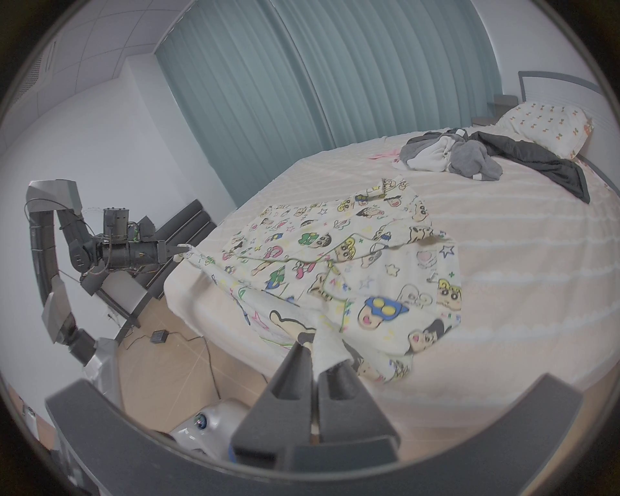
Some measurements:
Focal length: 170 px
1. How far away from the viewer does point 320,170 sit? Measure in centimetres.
83.3
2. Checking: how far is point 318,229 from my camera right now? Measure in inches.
15.7
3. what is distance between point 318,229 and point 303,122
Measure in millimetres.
1522
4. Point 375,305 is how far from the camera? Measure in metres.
0.188
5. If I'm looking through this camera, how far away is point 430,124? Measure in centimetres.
101.9
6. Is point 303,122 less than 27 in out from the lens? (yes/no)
No
